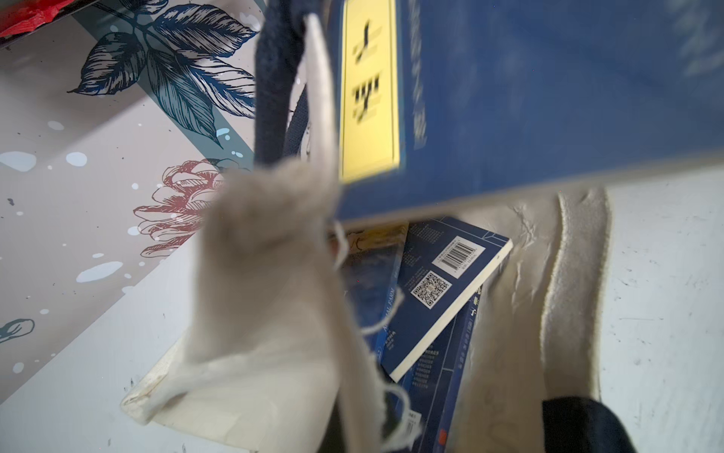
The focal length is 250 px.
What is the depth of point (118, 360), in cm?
38.6
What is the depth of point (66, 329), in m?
0.481
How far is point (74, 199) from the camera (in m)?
0.441
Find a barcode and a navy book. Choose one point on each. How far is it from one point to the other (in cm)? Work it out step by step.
Barcode: at (461, 252), depth ≈ 21.5 cm
Navy book: at (431, 381), depth ≈ 17.5 cm
Offset in the image plane ≈ 8.7 cm
Depth offset = 21.5 − 17.5 = 4.0 cm
Distance = √(offset in the image plane² + depth offset²) = √(8.7² + 4.0²) = 9.6 cm
